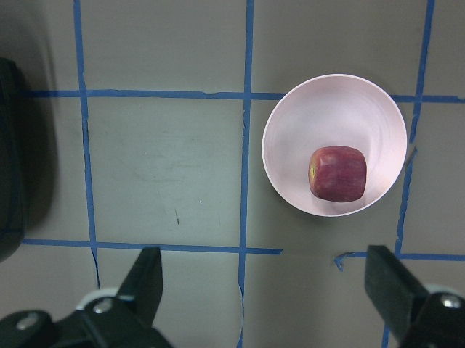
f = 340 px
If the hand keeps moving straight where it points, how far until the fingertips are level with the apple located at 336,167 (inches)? 10.4 in along the approach axis.
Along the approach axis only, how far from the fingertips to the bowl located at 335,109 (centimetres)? Around 33.6 cm forward.
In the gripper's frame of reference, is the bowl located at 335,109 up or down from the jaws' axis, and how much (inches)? Go 2.4 in up.
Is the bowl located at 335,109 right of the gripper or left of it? I'm going with right.
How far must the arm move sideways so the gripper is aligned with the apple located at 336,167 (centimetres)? From here, 10.3 cm right.
